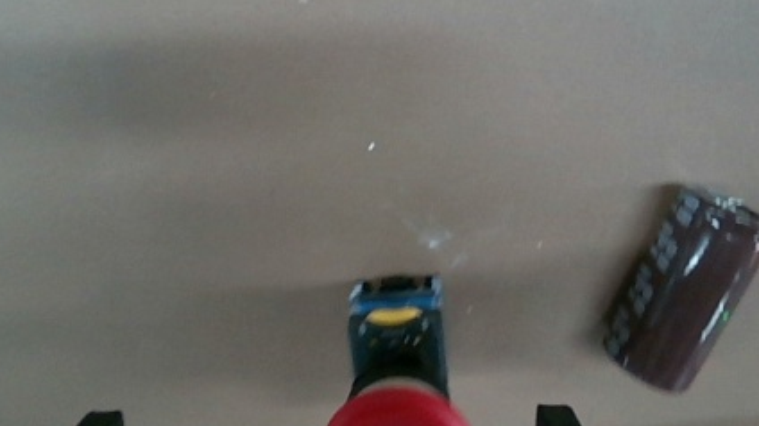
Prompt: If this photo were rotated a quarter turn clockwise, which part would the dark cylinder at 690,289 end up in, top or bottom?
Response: bottom

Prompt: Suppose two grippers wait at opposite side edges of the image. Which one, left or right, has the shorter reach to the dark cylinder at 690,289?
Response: right

